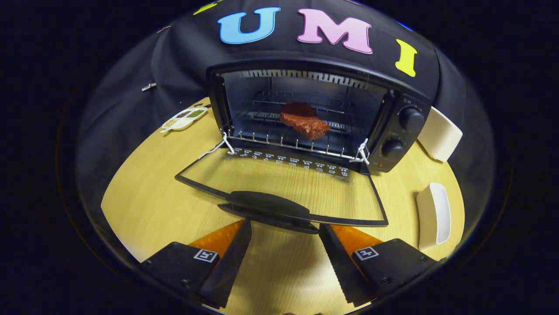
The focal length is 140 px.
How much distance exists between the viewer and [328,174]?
235 mm

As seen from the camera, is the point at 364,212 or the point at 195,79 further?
the point at 195,79

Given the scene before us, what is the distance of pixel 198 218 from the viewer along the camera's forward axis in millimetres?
172

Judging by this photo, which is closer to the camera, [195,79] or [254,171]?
[254,171]

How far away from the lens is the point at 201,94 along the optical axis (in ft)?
2.009

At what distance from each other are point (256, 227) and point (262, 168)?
0.117 m

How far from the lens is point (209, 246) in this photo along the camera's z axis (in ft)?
0.264

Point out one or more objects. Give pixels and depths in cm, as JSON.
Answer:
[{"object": "toaster oven door", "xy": [288, 162], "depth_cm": 25.5}]

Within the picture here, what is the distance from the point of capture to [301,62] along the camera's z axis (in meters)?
0.127

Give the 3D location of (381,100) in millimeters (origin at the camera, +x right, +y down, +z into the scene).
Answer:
(130, -95, 140)

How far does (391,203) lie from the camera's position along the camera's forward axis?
188mm

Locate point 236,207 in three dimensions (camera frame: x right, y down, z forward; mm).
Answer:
(-61, 65, 171)

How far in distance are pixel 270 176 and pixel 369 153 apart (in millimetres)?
169

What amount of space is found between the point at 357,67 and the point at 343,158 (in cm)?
17.0

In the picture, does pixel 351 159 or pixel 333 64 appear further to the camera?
pixel 351 159

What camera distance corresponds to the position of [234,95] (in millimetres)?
211

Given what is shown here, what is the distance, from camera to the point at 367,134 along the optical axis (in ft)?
0.608

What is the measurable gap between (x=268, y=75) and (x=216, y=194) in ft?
0.640
